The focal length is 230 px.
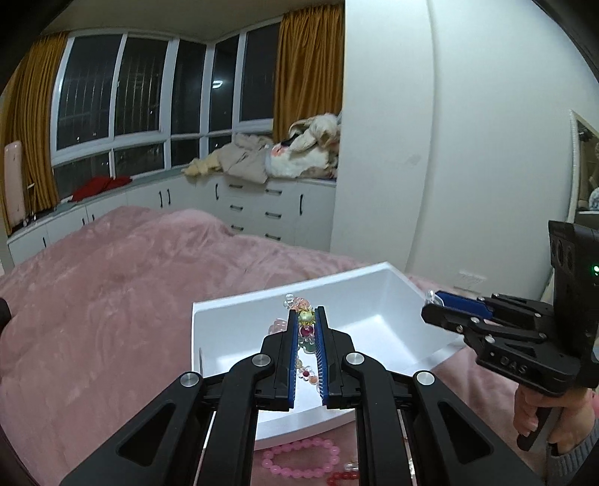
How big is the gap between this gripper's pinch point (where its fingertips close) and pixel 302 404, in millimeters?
186

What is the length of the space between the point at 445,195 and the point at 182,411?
3.538 ft

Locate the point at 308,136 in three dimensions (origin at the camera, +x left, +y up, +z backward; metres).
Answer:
(-0.042, 0.705, -1.203)

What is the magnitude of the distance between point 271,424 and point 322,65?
2051 mm

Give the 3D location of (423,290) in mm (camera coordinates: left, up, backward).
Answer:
(-248, -67, -418)

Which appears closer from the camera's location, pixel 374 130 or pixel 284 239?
pixel 374 130

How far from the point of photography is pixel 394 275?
31.3 centimetres

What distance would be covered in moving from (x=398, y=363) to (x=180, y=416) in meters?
0.32

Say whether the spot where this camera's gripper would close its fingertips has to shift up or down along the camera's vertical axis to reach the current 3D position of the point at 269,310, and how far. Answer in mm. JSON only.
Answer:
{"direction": "down", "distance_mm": 33}

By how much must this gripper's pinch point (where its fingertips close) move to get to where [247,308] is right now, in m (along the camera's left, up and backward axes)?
(0.066, -0.029, -0.145)

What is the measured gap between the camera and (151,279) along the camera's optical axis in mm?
410

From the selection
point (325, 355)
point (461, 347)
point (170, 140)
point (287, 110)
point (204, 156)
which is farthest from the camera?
point (204, 156)

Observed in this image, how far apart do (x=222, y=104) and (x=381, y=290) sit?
8.590ft

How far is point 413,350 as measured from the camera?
286 mm

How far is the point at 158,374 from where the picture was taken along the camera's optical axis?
23.7cm

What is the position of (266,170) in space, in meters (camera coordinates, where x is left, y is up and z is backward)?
(0.228, 0.571, -1.416)

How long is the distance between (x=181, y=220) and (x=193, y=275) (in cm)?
24.3

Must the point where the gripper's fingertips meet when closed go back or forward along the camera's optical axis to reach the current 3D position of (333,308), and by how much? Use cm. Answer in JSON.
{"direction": "forward", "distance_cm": 19.3}

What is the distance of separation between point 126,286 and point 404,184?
96.2cm

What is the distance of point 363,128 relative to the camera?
79.4 centimetres

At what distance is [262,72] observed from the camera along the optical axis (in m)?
1.65

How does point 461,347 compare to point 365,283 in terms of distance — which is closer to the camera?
point 461,347

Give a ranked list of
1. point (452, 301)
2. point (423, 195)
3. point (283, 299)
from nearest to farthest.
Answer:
point (452, 301)
point (283, 299)
point (423, 195)

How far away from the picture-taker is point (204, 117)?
2166mm

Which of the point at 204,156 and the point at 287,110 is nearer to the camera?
the point at 287,110

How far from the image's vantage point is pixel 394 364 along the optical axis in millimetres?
286

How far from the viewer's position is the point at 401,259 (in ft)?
3.14
